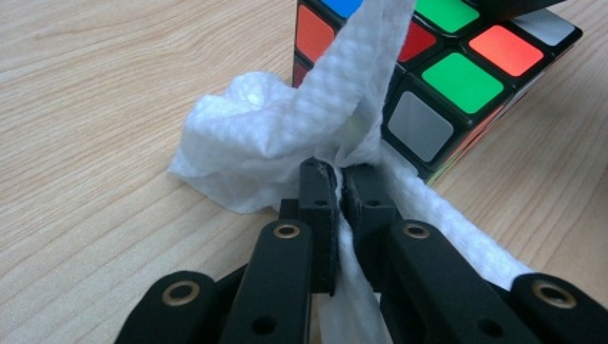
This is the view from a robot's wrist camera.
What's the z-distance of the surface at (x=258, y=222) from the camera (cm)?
Estimated at 10.5 cm.

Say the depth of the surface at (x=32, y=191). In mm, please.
Roughly 106 mm.

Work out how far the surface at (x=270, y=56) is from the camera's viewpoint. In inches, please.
Somewhere near 5.8 in.

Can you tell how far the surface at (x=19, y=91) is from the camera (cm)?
It's 12.7 cm away.

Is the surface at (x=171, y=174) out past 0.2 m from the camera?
No.

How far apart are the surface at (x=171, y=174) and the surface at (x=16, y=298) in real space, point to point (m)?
approx 0.056 m

